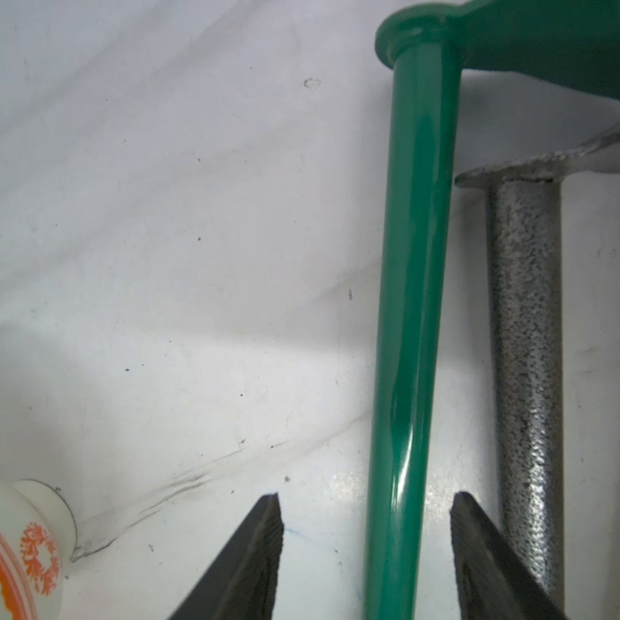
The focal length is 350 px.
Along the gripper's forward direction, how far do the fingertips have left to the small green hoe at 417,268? Around 4 cm to go.
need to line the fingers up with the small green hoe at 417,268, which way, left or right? For the small green hoe at 417,268, it's right.
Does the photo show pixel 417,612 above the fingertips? No.
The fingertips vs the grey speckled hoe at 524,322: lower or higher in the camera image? The fingertips are lower in the camera image.
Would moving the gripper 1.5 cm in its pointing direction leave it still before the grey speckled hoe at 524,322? yes
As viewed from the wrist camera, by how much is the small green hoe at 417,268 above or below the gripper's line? Offset is 5 cm up.
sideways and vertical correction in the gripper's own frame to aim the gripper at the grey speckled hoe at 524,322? It's 6 cm to the right and 4 cm up.
